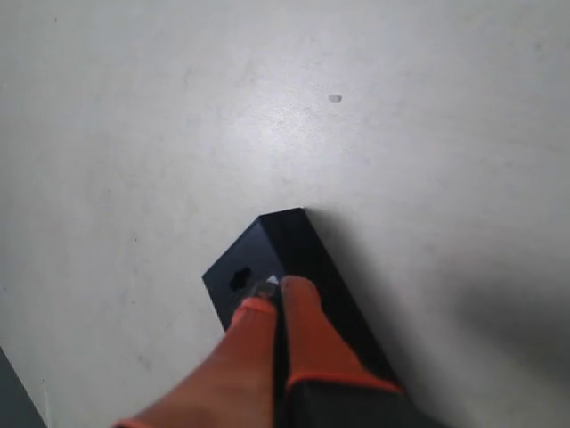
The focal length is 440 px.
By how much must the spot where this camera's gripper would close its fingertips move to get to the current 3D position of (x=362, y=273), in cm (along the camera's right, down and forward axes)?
(2.8, -0.5, 3.4)

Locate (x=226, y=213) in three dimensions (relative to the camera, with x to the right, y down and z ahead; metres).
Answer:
(-0.027, 0.008, 0.209)

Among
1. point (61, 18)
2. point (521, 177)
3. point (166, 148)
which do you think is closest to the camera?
point (521, 177)

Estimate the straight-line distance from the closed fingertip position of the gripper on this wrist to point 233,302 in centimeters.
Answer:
5.5

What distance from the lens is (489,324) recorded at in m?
0.12

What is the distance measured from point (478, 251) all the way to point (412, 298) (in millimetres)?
28

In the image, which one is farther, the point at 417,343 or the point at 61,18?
the point at 61,18

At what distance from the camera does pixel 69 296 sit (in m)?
0.41

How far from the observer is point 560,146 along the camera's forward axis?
10.7 cm

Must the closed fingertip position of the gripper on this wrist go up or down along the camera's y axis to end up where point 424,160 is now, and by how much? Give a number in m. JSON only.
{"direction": "up", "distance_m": 0.043}

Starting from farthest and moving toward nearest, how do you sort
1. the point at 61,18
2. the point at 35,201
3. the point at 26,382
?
the point at 26,382 > the point at 35,201 > the point at 61,18

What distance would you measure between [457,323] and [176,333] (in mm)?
179

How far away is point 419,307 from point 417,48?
7.9 cm

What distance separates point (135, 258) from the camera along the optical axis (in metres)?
0.29

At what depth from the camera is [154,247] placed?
269 mm

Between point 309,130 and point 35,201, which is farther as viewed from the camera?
point 35,201

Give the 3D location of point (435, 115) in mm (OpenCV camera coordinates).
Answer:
(44, -23, 129)

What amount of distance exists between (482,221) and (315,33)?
0.280ft

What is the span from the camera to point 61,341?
1.470 ft

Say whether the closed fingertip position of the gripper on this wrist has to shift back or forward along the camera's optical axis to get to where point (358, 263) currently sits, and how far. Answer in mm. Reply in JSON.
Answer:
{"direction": "forward", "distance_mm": 35}

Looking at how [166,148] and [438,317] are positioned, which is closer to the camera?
[438,317]

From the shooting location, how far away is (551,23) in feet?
0.34

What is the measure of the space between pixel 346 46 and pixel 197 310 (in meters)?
0.16

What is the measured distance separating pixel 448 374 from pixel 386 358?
2.1cm

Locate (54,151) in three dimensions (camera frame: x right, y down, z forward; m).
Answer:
(-0.201, -0.039, 0.387)

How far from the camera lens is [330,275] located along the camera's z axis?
15.6cm

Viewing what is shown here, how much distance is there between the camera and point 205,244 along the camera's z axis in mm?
226
